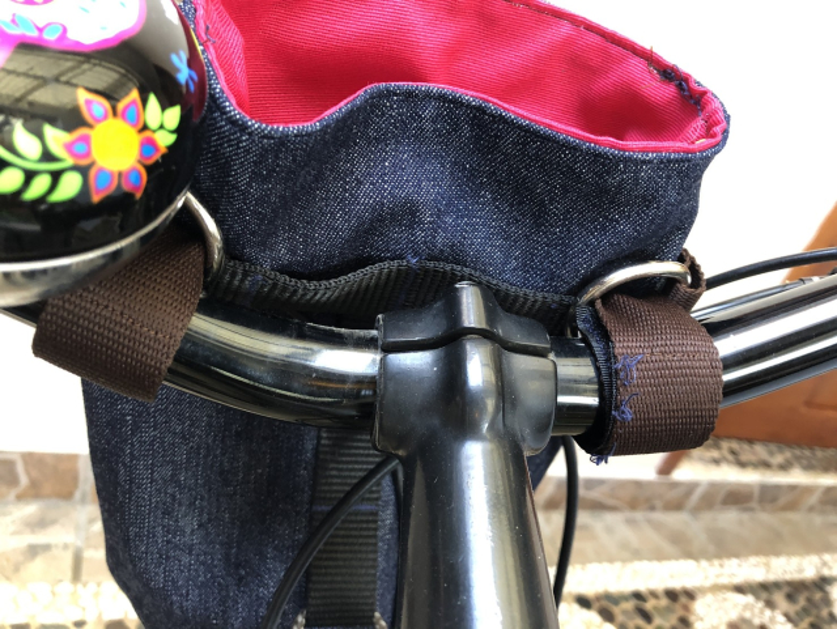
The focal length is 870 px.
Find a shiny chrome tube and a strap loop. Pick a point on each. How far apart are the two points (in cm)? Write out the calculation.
Shiny chrome tube: at (279, 366), depth: about 20.3 cm
Strap loop: at (658, 372), depth: about 21.6 cm
Difference in the image plane: about 9.2 cm
Depth difference = 21.6 - 20.3 = 1.3 cm
Total distance = sqrt(difference in the image plane^2 + depth difference^2) = sqrt(9.2^2 + 1.3^2) = 9.3 cm
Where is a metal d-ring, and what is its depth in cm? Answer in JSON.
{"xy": [625, 279], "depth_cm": 23.6}
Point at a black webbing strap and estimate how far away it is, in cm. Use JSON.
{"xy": [375, 292], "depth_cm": 24.2}
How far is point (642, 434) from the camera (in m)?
0.217
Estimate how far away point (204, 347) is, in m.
0.197
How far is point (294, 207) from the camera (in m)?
0.212
